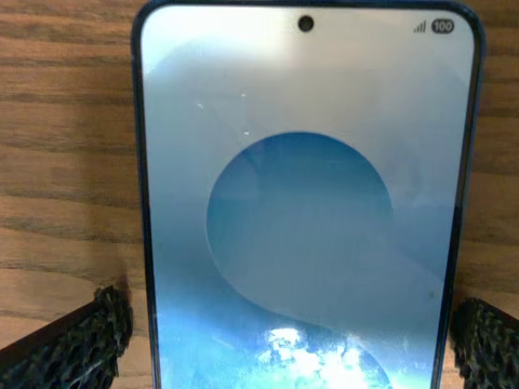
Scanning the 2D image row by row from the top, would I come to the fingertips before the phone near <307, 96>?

No.

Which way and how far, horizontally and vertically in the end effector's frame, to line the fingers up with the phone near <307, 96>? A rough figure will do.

The gripper should go 4 mm to the right and 57 mm up.

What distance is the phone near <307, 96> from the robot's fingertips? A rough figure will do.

That's about 58 mm.

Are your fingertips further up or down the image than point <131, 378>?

The fingertips are further up in the image.

